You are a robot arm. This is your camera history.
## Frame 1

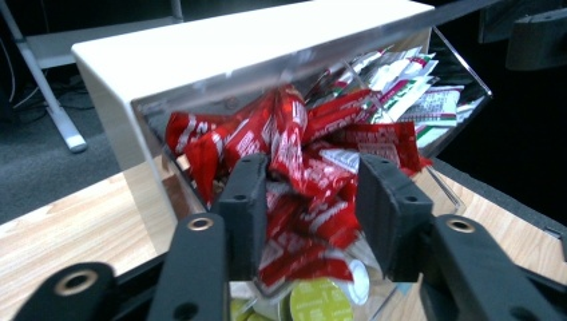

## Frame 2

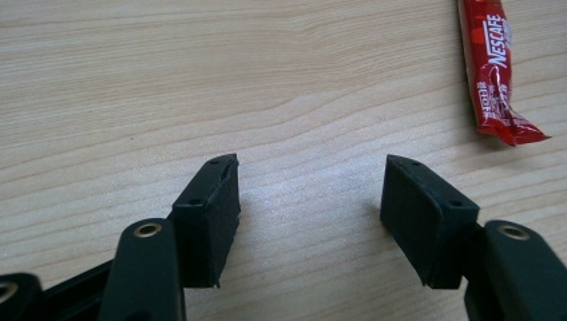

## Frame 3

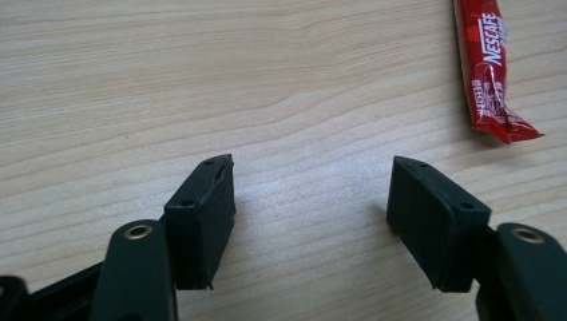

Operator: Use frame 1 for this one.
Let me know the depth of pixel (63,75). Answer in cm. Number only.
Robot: 174.5
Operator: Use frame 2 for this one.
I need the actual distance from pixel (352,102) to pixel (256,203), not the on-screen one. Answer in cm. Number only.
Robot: 6.7
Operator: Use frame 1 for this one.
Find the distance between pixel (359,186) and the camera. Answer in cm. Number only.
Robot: 9.7
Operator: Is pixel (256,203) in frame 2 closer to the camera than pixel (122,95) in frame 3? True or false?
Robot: true
